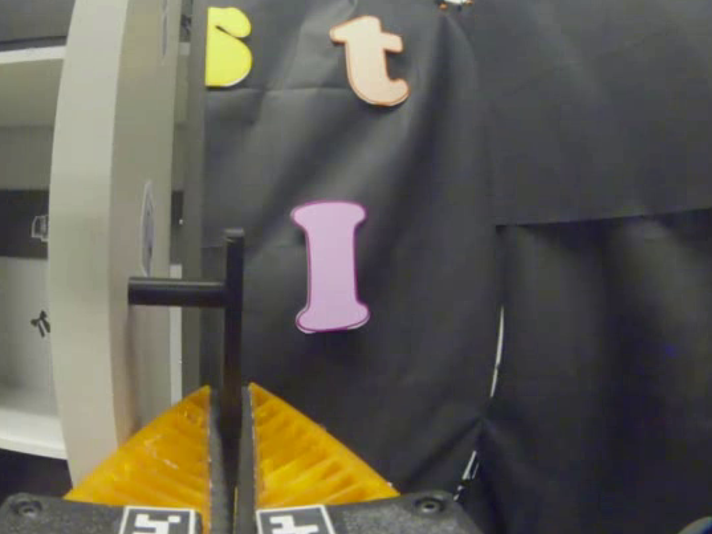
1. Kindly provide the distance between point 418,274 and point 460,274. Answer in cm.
12.4 centimetres
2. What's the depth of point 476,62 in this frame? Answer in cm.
102.2 centimetres
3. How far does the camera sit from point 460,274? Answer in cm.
101.4 centimetres
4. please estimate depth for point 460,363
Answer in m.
1.042 metres
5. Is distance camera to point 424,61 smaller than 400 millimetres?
No
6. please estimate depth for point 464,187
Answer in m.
1.003 metres
